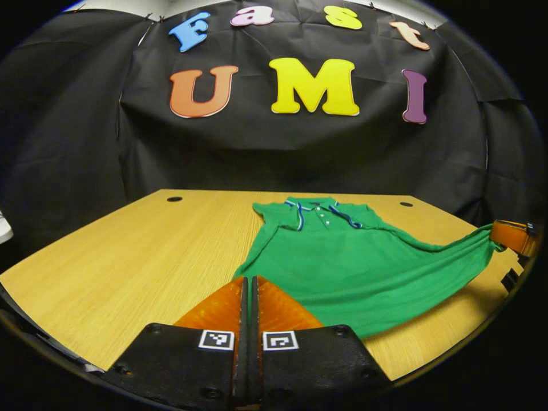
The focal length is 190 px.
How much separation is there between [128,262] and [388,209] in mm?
643

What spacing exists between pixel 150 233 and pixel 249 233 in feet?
0.692

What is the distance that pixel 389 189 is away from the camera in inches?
27.38

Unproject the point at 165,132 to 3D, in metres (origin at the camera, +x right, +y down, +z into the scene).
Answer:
(-0.429, -0.343, 0.594)

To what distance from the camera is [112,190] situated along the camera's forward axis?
0.562 metres

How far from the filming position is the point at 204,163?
0.651m

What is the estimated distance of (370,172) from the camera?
0.667m

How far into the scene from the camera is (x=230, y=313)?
0.079 m

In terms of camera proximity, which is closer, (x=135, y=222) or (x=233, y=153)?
(x=135, y=222)

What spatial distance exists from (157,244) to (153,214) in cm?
17.5

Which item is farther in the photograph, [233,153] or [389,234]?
[233,153]

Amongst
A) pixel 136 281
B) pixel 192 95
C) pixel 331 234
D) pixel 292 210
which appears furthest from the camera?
pixel 192 95

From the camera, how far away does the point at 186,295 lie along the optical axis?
0.179 metres

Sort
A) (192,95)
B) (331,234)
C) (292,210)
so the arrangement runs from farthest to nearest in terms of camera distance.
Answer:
(192,95)
(292,210)
(331,234)

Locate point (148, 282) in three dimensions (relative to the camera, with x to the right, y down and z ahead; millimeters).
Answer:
(-167, 121, 183)

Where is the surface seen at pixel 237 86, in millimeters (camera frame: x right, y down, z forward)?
(-123, -530, 562)

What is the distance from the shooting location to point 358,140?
619mm

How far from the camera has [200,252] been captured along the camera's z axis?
0.898 ft

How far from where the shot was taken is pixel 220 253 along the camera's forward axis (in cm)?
27.7

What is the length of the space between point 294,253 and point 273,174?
0.460 meters

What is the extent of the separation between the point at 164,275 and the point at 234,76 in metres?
0.781

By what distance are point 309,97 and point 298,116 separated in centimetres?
10.1

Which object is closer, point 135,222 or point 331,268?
point 331,268
